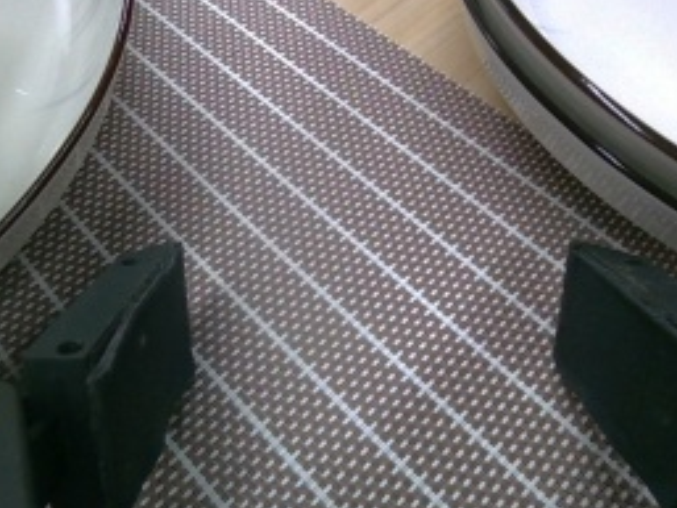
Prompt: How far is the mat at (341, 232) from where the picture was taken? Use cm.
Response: 11.9cm

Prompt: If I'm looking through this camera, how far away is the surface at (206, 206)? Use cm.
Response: 12.1cm

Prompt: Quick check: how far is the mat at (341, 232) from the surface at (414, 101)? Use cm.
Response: 4.2cm

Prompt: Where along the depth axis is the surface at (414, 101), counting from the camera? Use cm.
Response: 13.9cm

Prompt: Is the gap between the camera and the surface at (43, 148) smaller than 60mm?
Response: No

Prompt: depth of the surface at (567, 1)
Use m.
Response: 0.139m

